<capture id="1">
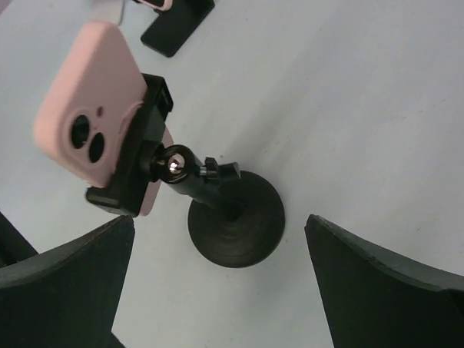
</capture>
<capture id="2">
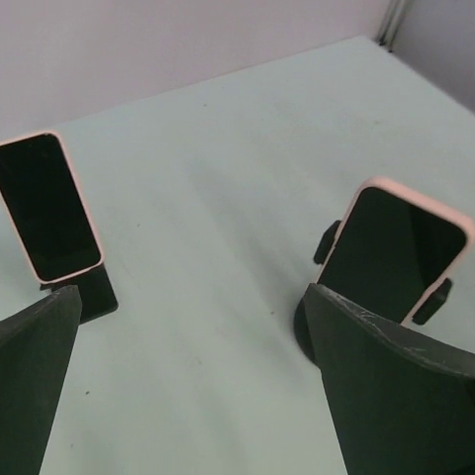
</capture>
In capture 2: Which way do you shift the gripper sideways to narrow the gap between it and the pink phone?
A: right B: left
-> A: right
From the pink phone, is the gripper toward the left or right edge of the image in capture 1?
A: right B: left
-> A: right
